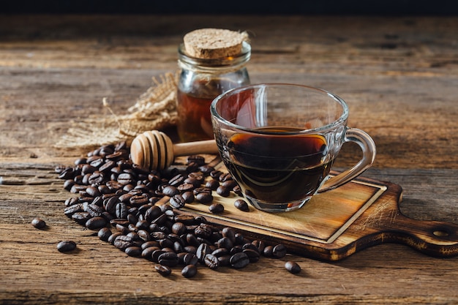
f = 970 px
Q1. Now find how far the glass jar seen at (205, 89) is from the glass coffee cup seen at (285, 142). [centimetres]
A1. Somewhere around 15.0cm.

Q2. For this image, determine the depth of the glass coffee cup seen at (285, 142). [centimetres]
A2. Looks like 64.3cm.

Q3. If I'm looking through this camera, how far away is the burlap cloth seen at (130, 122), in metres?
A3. The burlap cloth seen at (130, 122) sits about 0.818m away.

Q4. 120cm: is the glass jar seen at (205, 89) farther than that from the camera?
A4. Nope

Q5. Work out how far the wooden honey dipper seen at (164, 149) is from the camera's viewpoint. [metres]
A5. The wooden honey dipper seen at (164, 149) sits about 0.742m away.

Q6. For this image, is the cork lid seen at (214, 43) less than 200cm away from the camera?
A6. Yep

